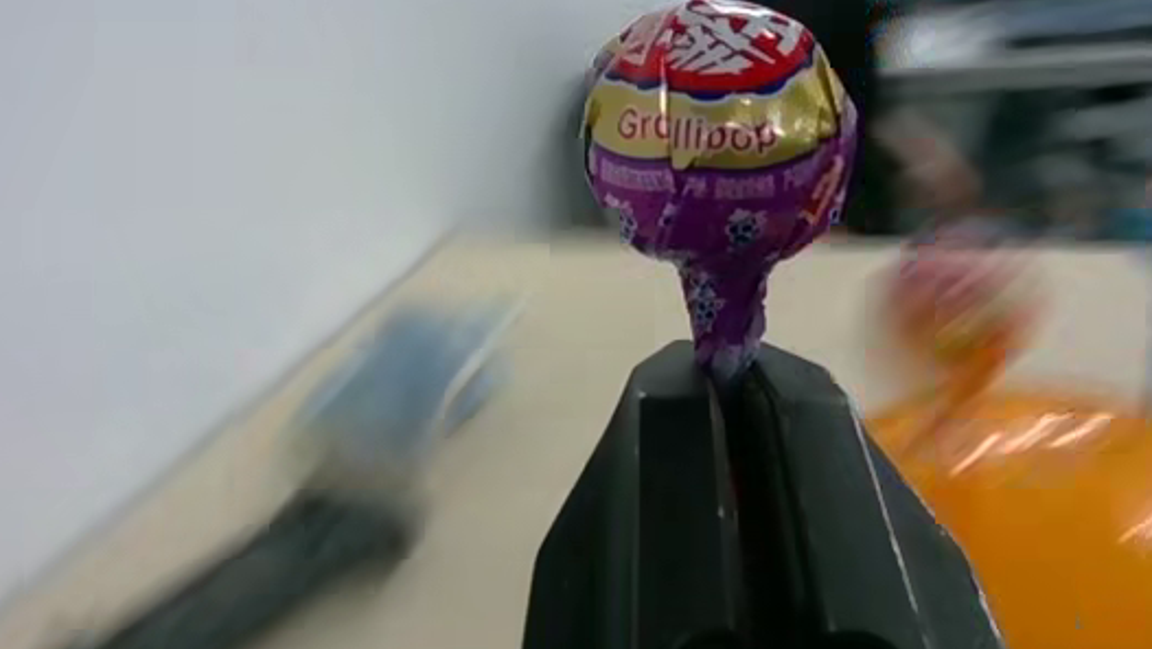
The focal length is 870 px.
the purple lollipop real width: 1.1 inches
